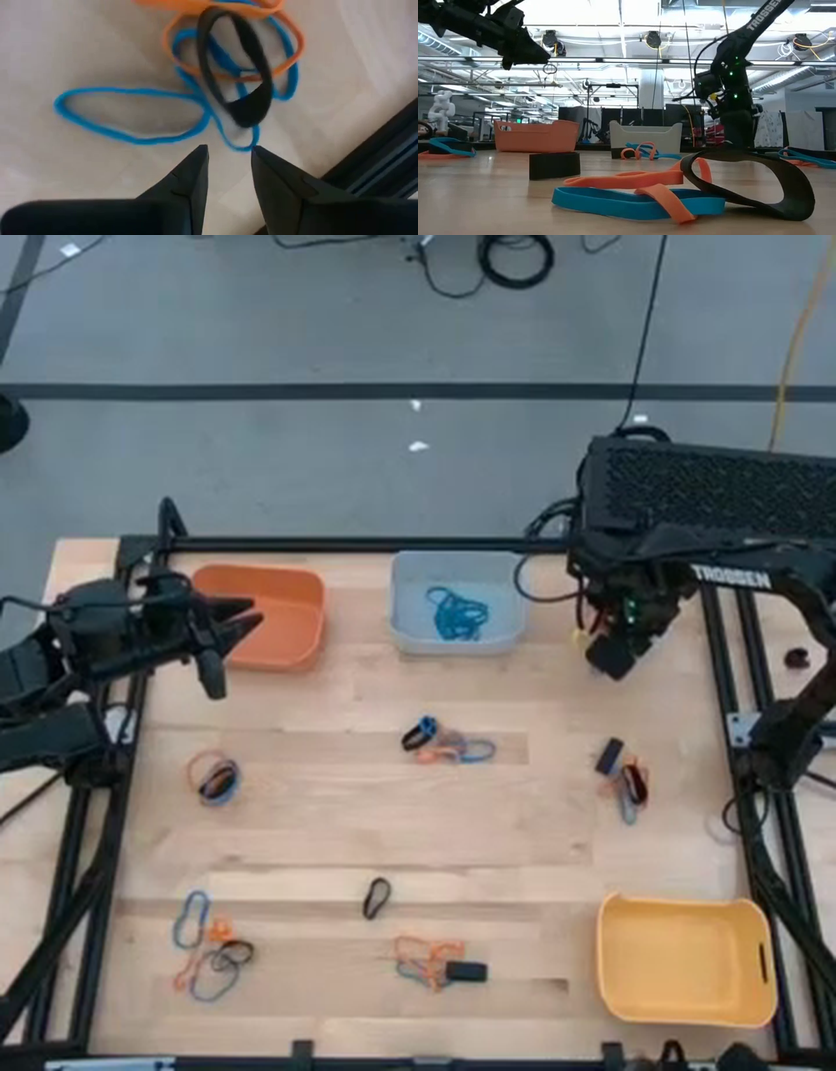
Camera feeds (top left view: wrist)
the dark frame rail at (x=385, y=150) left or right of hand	Right
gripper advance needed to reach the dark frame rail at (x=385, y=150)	5 centimeters
